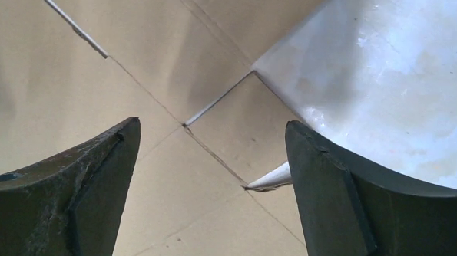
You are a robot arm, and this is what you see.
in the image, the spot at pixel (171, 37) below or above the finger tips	above
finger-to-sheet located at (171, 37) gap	2.1 in
